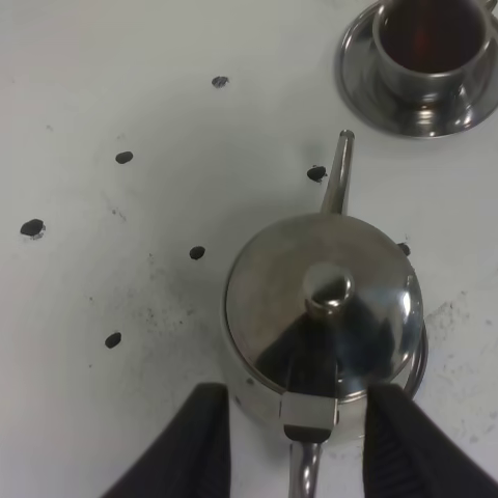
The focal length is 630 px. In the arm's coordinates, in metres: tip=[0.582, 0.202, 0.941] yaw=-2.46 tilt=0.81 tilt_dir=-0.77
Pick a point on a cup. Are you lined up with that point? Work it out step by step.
Cup: at (431, 42)
Spot straight below the gripper: (340, 473)
Gap right in the picture ≈ 0.062 m
Gap up in the picture ≈ 0.228 m
Picture right, in the arm's axes = (cos(yaw), sin(yaw)) = (cos(-2.46), sin(-2.46)) = (-0.777, -0.630)
Picture up, in the arm's axes = (-sin(yaw), cos(yaw)) = (0.630, -0.777)
Move = gap right × picture right + gap up × picture up = 0.062 × (-0.777, -0.630) + 0.228 × (0.630, -0.777) = (0.095, -0.216) m
New position = tip + move = (0.582, 0.202) + (0.095, -0.216) = (0.677, -0.014) m
Distance to move = √(0.095² + (-0.216)²) = 0.236 m
Lined up (within 0.02 m)? 0.236 ≥ 0.02, so no
